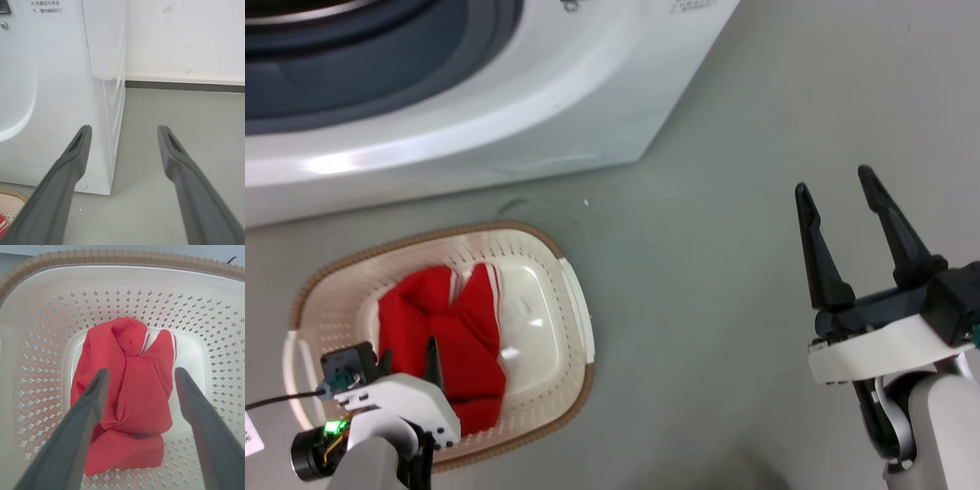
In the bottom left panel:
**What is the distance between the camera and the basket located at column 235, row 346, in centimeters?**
Around 21.6 centimeters.

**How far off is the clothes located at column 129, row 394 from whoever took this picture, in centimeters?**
Around 20.2 centimeters.

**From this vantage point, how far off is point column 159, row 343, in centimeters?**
Around 25.7 centimeters.

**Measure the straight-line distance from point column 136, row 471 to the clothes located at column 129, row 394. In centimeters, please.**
Around 9.9 centimeters.

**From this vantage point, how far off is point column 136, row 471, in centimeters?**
Around 21.2 centimeters.

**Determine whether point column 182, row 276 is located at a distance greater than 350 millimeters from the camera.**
No.

